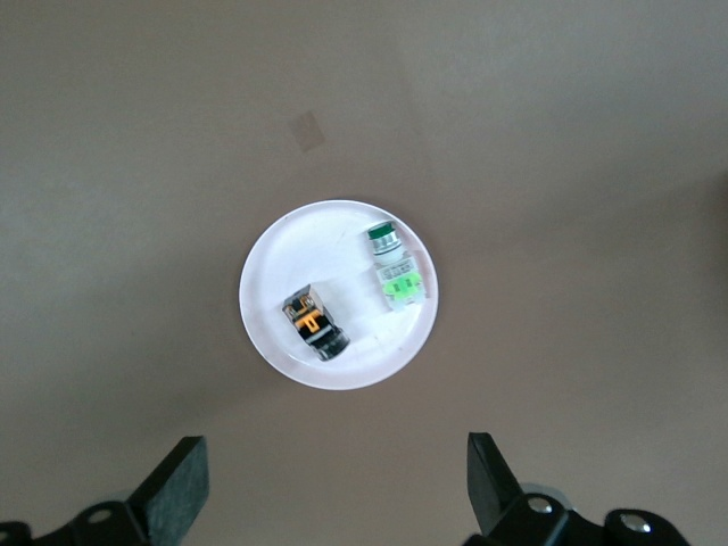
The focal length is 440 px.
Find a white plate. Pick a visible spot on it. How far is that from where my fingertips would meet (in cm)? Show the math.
Where the fingertips would meet: at (339, 444), depth: about 16.4 cm
White plate: at (316, 245), depth: about 41.3 cm
Forward = object depth - fingertip depth = 41.3 - 16.4 = 24.9 cm
Right of the fingertips: about -3.7 cm
Down from the fingertips: about -9.3 cm
Total distance = sqrt(forward^2 + right^2 + down^2) = sqrt(24.9^2 + (-3.7)^2 + (-9.3)^2) = 26.8 cm
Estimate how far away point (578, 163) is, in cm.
41.5
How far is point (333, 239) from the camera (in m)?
0.413
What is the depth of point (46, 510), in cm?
45.6
